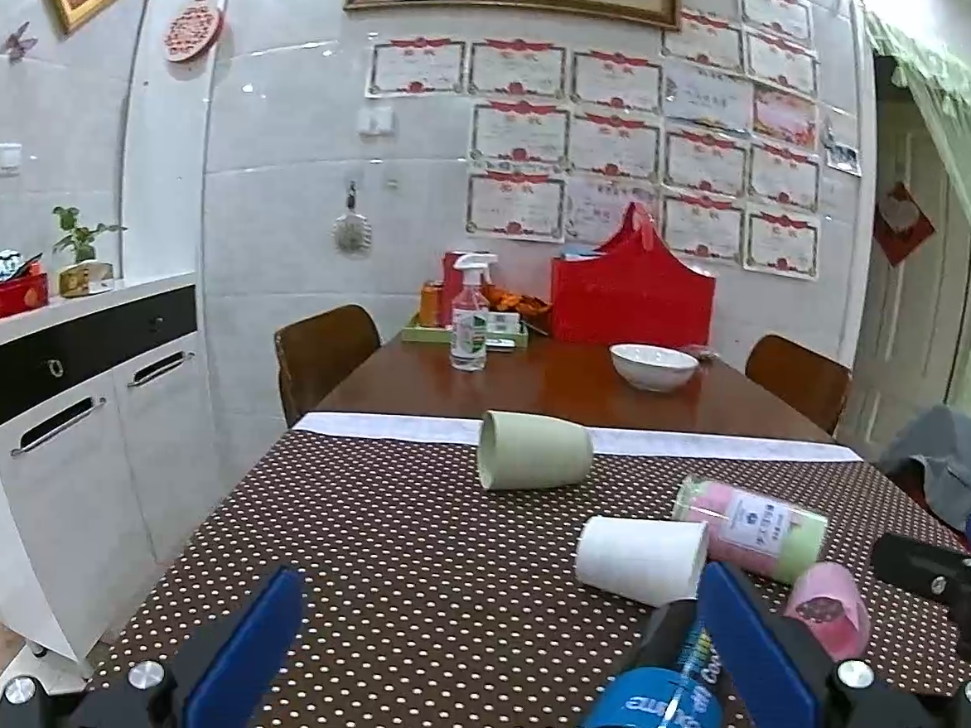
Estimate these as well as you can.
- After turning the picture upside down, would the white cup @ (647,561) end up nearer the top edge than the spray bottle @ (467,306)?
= yes
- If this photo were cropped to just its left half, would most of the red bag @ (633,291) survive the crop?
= no
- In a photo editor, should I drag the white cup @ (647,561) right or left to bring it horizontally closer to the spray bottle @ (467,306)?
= left
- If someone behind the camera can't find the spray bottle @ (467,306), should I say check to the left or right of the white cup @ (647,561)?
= left
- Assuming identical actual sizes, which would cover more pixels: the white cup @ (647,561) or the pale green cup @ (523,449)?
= the white cup
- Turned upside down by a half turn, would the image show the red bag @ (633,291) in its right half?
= no
